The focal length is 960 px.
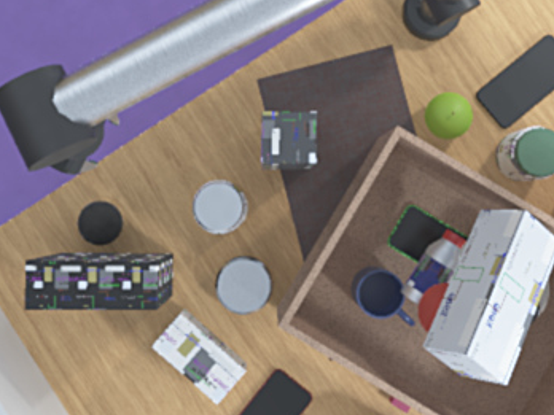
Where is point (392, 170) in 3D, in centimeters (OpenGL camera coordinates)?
(17.4, 5.6, -145.0)

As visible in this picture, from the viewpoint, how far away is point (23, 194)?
2.145 m

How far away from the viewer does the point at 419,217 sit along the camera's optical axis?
1.442 meters

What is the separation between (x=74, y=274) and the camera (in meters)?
1.238

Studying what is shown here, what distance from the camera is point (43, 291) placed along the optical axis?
1.237 metres

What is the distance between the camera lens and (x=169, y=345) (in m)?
1.379

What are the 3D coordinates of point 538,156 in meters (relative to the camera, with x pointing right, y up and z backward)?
(0.364, 0.071, -1.338)

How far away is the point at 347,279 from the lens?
1.449 metres

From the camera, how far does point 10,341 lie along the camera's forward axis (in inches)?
55.14

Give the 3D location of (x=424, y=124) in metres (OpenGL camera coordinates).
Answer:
(0.223, 0.126, -1.454)

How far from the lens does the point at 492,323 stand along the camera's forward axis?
1168 mm

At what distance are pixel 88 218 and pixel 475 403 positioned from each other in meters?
0.635

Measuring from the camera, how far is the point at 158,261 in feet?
4.120
